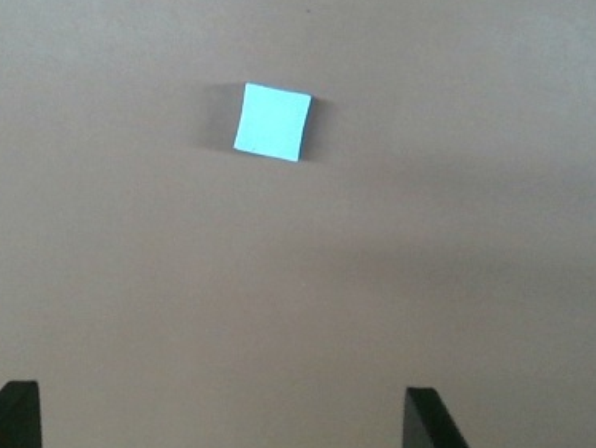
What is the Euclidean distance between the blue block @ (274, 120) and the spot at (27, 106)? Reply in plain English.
In the real scene, the blue block @ (274, 120) and the spot at (27, 106) are separated by 253mm, point to point.
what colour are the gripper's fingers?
they're black.
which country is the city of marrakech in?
marrakech is in morocco.
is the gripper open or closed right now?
it's open
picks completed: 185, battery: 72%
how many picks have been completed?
185 picks have been completed.
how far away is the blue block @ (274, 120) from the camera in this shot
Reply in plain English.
Along the camera's viewing axis, the blue block @ (274, 120) is 544mm out.
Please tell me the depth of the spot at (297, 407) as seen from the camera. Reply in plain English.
From the viewpoint of this photo, the spot at (297, 407) is 673mm away.
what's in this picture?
a small light blue block sits on a plain brownish-grey surface, with two dark gripper fingers poking in at the bottom edge.
